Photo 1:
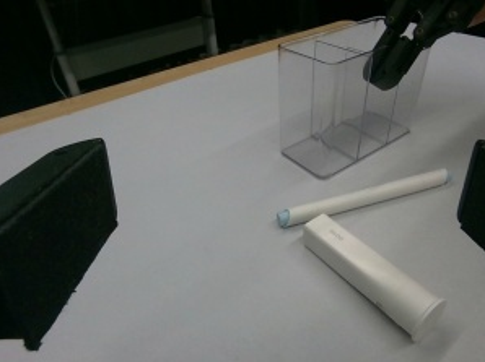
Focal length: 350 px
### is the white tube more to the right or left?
Right

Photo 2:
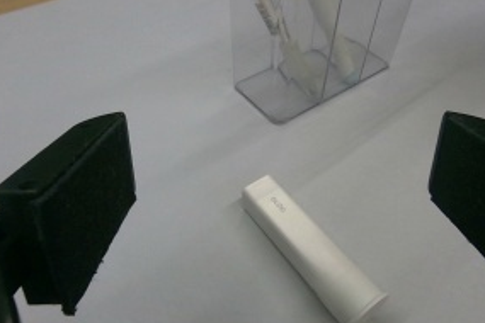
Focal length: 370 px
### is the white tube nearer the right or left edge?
Right

